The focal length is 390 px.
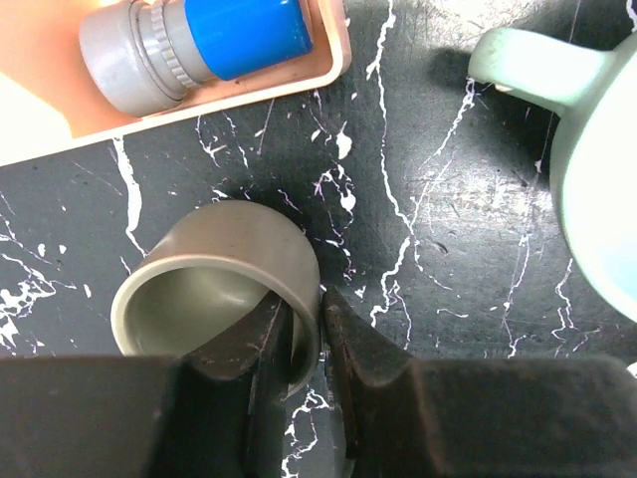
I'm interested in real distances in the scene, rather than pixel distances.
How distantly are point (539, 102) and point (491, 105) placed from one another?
0.119 feet

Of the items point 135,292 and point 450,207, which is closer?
point 135,292

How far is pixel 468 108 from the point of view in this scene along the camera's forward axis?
133mm

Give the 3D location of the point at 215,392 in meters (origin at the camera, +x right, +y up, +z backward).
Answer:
(-0.011, -0.017, -0.044)

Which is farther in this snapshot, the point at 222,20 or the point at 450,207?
the point at 450,207

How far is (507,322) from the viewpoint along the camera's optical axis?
0.544ft

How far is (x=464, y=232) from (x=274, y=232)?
7.5cm

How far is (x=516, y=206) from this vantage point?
145 millimetres

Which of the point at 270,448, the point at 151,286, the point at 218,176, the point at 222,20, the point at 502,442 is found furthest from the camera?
the point at 218,176

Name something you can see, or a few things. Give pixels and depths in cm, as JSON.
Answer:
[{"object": "blue-capped bottle", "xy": [200, 41], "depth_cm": 10.8}, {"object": "olive mug", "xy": [214, 261], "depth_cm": 10.8}]

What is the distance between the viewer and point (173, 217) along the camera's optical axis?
0.555 ft

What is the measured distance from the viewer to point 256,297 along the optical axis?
6.54 inches

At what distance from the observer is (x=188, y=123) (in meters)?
0.150

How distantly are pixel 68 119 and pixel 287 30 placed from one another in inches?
2.68

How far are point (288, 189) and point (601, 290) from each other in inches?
4.18

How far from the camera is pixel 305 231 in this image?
0.162m

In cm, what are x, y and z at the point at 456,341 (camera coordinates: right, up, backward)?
(6.5, -4.5, -17.4)

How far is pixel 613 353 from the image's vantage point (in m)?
0.165
